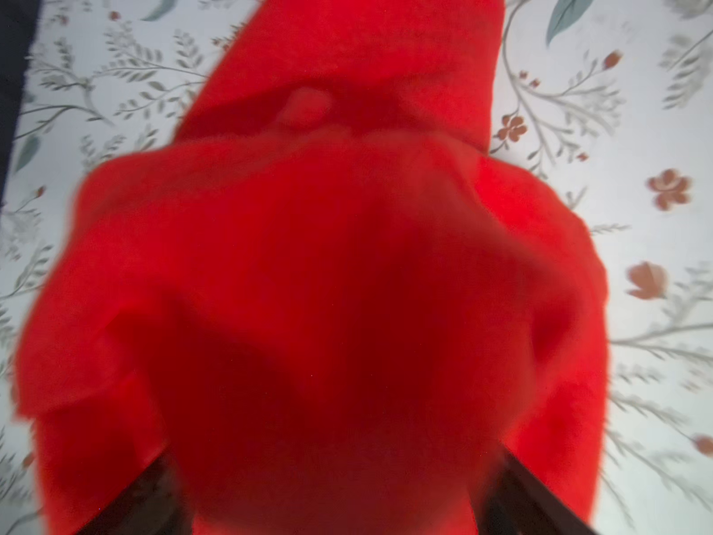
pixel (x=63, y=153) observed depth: 190 mm
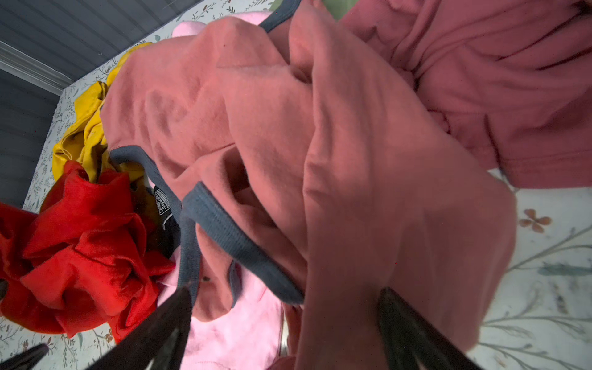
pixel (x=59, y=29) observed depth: 496 mm
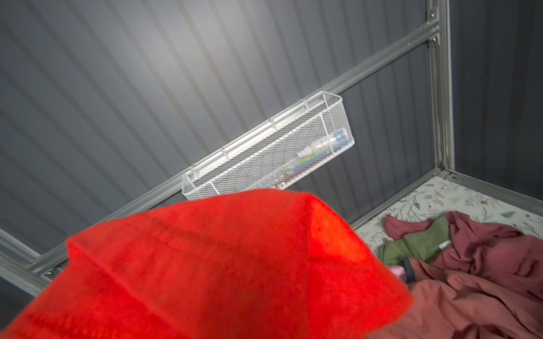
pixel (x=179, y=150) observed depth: 470 mm
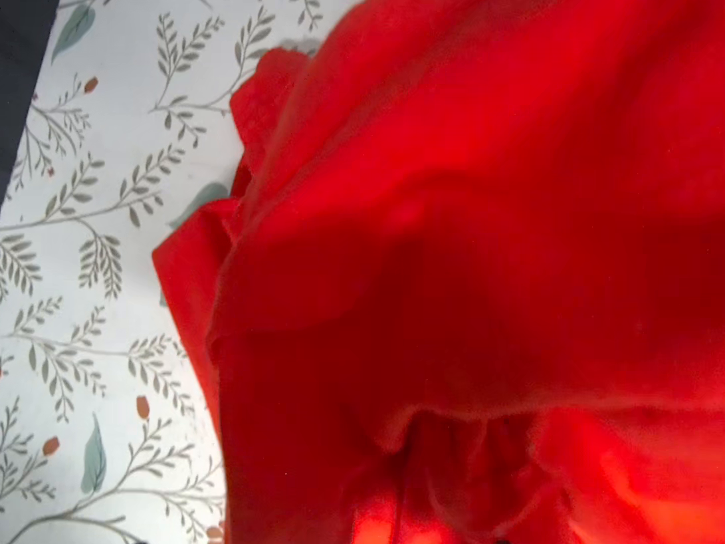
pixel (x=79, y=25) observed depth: 223 mm
